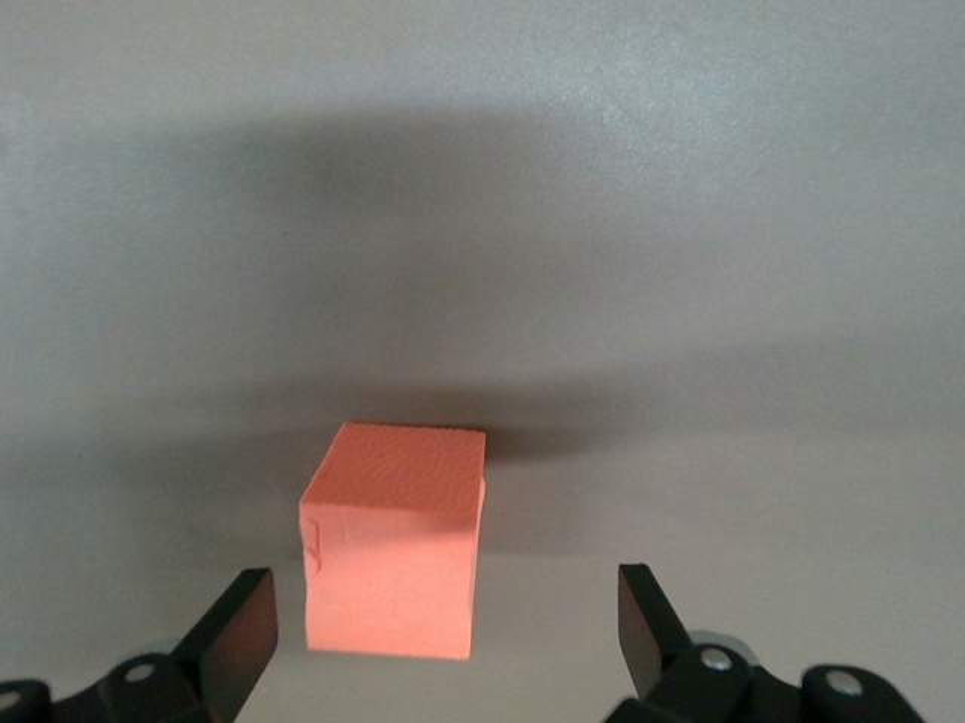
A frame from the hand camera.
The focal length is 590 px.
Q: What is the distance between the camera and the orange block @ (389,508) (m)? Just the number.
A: 0.201
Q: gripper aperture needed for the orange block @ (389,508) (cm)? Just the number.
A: 6.1
